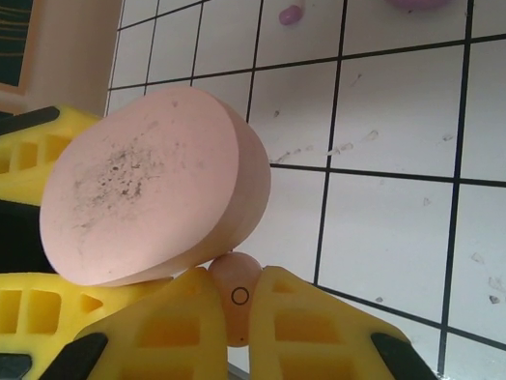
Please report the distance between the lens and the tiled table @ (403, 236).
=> around 28.2cm
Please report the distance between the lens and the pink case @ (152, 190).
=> around 7.9cm
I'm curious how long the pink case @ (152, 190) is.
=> around 5.9cm
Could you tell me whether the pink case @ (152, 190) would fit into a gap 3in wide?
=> yes
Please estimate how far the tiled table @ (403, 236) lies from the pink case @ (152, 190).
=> around 25.6cm
